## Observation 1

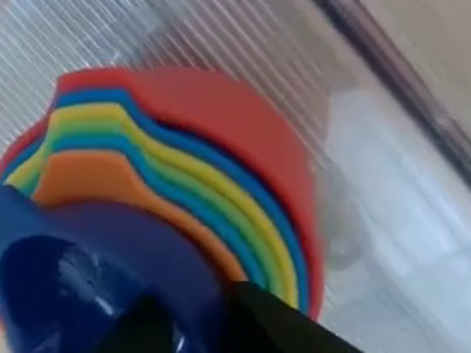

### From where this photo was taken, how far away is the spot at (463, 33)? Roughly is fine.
The estimated depth of the spot at (463, 33) from the camera is 6 inches.

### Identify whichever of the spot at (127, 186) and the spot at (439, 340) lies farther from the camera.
As for the spot at (127, 186) and the spot at (439, 340), the farther away is the spot at (439, 340).

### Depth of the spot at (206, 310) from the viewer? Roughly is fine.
The estimated depth of the spot at (206, 310) from the camera is 4 inches.

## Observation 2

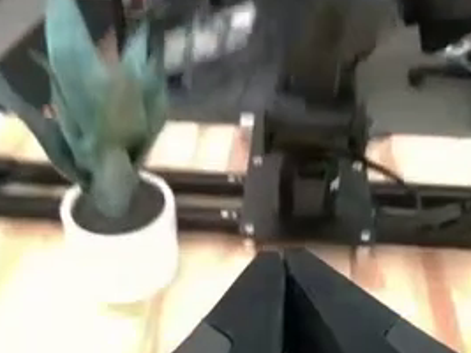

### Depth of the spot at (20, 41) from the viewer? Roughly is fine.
From the lens, the spot at (20, 41) is about 114 inches away.

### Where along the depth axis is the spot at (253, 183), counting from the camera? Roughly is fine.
The picture puts the spot at (253, 183) at a depth of 23 inches.

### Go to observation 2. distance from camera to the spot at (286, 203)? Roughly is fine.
The distance from the camera to the spot at (286, 203) is 21 inches.

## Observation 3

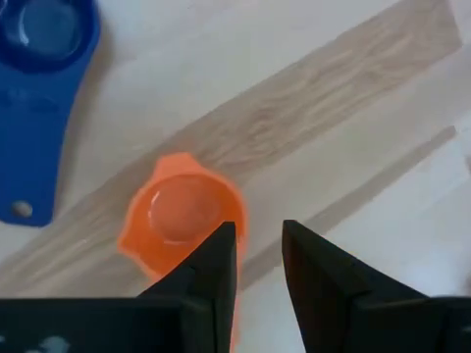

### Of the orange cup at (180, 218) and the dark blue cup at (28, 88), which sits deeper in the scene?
Between the orange cup at (180, 218) and the dark blue cup at (28, 88), the more distant from the lens is the orange cup.

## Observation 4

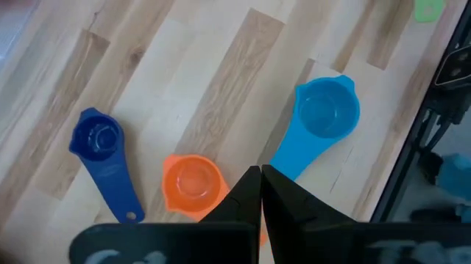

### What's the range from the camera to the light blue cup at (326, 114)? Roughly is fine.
The z-distance from the camera to the light blue cup at (326, 114) is 11 inches.

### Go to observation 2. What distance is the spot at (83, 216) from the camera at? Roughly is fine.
The picture puts the spot at (83, 216) at a depth of 19 inches.

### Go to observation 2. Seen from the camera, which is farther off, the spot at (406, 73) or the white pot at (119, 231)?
Measured from the camera, the farther of the spot at (406, 73) and the white pot at (119, 231) is the spot at (406, 73).

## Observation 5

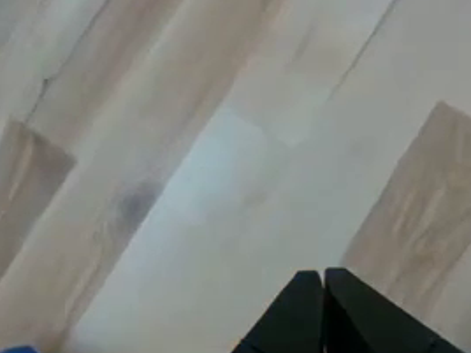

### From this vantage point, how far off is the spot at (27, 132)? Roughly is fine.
The distance between the camera and the spot at (27, 132) comes out to 11 inches.

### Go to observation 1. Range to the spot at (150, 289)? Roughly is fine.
The scene depth at the spot at (150, 289) is 3 inches.

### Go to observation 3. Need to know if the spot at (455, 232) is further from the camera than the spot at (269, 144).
Yes

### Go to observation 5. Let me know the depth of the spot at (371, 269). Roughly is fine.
The picture puts the spot at (371, 269) at a depth of 10 inches.

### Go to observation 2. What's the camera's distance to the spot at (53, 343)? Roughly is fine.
The spot at (53, 343) sits 18 inches from the camera.

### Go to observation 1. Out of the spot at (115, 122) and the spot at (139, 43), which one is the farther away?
Given the spot at (115, 122) and the spot at (139, 43), the farther one from the lens is the spot at (139, 43).

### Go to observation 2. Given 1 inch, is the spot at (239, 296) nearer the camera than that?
No

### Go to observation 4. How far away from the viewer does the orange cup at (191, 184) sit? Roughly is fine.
The range from the camera to the orange cup at (191, 184) is 10 inches.

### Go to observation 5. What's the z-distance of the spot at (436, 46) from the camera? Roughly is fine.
The depth of the spot at (436, 46) is 11 inches.

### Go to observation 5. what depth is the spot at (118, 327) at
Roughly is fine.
Along the camera's viewing axis, the spot at (118, 327) is 11 inches out.

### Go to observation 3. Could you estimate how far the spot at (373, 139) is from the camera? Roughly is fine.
Looking through the camera, the spot at (373, 139) is about 8 inches away.

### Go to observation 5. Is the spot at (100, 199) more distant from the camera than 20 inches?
No

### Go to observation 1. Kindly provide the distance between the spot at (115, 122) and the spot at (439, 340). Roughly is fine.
The distance separating the spot at (115, 122) and the spot at (439, 340) is roughly 6 inches.

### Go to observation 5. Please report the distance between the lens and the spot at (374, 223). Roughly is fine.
Measured from the camera, the spot at (374, 223) is 10 inches away.

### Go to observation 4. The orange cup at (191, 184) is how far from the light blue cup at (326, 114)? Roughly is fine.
The segment joining the light blue cup at (326, 114) and the orange cup at (191, 184) has a length of 7 inches.

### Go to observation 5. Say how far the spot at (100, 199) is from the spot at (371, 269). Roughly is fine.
A straight line from the spot at (100, 199) to the spot at (371, 269) would be 5 inches long.

